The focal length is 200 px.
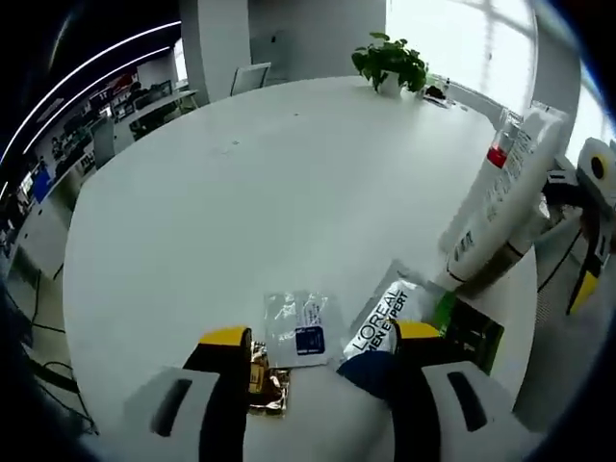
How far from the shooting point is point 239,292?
0.17 metres

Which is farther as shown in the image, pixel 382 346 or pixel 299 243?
pixel 299 243

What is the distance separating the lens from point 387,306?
0.16m

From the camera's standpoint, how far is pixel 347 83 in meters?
0.92

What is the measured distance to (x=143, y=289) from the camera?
16.3 cm

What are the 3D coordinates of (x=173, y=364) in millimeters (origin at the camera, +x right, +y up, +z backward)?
(-122, -118, -118)

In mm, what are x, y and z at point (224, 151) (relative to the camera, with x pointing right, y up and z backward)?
(-170, 152, -347)

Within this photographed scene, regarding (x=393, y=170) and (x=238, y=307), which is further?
(x=393, y=170)

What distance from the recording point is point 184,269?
18.3 cm

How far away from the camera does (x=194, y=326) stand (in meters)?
0.14

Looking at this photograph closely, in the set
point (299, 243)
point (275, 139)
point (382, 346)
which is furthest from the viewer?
point (275, 139)

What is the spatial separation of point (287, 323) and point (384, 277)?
0.318 ft

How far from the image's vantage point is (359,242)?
0.675 ft

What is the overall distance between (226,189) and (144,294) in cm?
18.0

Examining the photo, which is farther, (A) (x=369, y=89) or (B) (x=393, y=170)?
(A) (x=369, y=89)

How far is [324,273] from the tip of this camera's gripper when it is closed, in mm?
61

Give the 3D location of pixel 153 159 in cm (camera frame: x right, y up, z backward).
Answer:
(-39.9, 17.8, -37.2)

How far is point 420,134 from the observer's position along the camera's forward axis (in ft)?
1.38

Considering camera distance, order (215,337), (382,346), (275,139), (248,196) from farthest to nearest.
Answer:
(275,139) → (248,196) → (382,346) → (215,337)

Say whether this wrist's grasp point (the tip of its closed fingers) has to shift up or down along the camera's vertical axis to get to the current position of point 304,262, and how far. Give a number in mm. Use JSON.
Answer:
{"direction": "up", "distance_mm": 20}

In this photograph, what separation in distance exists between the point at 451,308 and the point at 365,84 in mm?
1232

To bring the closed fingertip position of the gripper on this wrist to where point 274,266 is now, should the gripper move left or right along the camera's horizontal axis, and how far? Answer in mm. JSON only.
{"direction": "left", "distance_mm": 33}

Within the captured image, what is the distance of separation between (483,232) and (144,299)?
1.024 feet

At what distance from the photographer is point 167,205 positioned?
0.824 ft

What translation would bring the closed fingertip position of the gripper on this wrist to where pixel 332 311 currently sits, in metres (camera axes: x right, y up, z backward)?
(0.019, -0.017, -0.035)

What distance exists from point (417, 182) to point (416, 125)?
12.44 inches

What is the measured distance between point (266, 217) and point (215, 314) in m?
0.12
